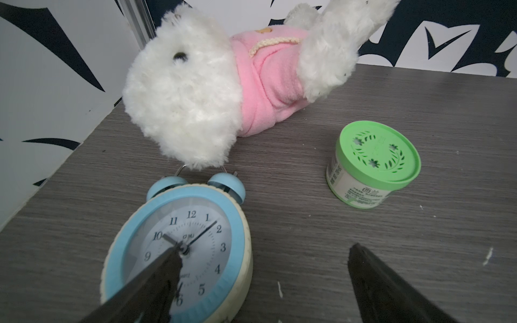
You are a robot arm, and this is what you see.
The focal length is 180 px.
Vertical direction in the photo, the green jar to the blue clock: down.
From the jaws, the teddy is off to the left as seen in the photo.
The vertical direction in the image that takes the gripper away from the teddy is down.
The blue clock is, relative to the gripper in this image, on the left.
